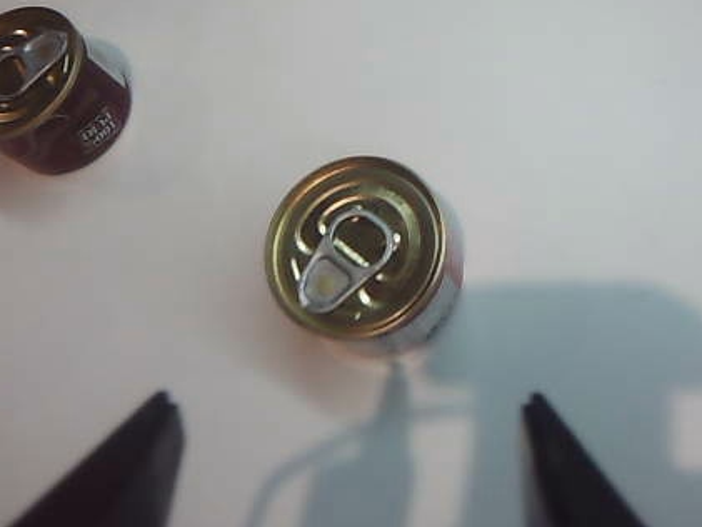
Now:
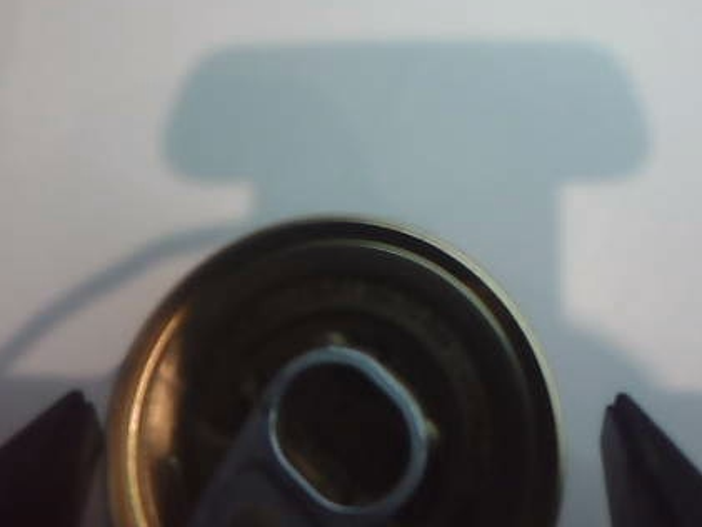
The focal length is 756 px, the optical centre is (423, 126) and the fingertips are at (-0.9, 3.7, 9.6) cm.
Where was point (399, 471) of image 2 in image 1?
[382, 253]
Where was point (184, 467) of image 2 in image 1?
[297, 267]
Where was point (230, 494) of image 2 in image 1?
[315, 269]
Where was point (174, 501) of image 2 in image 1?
[292, 279]
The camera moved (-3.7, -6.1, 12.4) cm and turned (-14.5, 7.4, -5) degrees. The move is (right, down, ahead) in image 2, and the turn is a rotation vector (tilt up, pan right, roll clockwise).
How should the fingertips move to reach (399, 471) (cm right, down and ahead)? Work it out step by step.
Same point in image 1: (382, 253)
Lens distortion: small
With the camera's turn undone = (382, 253) rotated by (14.5, -7.4, 5) degrees = (281, 52)
Shift in y = 52 − 471 = -419 px
Pixels from centre = 52 − 126 = -74 px
Depth = (focal length × move down − pixels from centre × move ahead) / shift = (756 × (-6.1) − (-74) × 12.4) / (-419) = (-4611.6 − (-917.6)) / (-419) = -3694 / (-419) = 8.8 cm
Right of the camera = (x − centre x) × depth / focal length = (399 − 423) × 8.8 / 756 = -0.3 cm
Down from the camera = (y − centre y) × depth / focal length = (471 − 126) × 8.8 / 756 = 4.0 cm
From the fingertips = (right, down, depth) − fingertips = (-0.3, 4.0, 8.8) − (-0.9, 3.7, 9.6) = (0.6, 0.3, -0.8) cm
If I closed now, would that point be between the fingertips? yes
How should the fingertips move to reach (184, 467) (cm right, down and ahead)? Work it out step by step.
Same point in image 1: (297, 267)
Lens distortion: small
With the camera's turn undone = (297, 267) rotated by (14.5, -7.4, 5) degrees = (192, 59)
Shift in y = 59 − 467 = -408 px
Pixels from centre = 59 − 126 = -67 px
Depth = (focal length × move down − pixels from centre × move ahead) / shift = (756 × (-6.1) − (-67) × 12.4) / (-408) = (-4611.6 − (-830.8)) / (-408) = -3780.8 / (-408) = 9.3 cm
Right of the camera = (x − centre x) × depth / focal length = (184 − 423) × 9.3 / 756 = -2.9 cm
Down from the camera = (y − centre y) × depth / focal length = (467 − 126) × 9.3 / 756 = 4.2 cm
From the fingertips = (right, down, depth) − fingertips = (-2.9, 4.2, 9.3) − (-0.9, 3.7, 9.6) = (-2.0, 0.5, -0.3) cm
If I closed now, would that point be between the fingertips? yes
